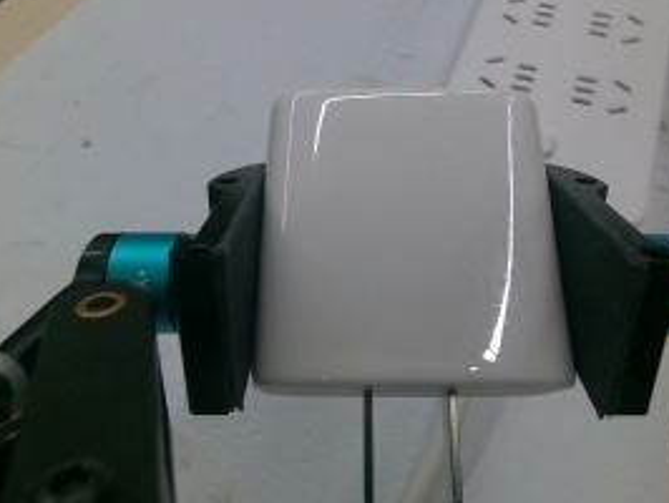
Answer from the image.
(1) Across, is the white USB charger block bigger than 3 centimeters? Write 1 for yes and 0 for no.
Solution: 1
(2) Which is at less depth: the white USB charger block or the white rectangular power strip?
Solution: The white USB charger block.
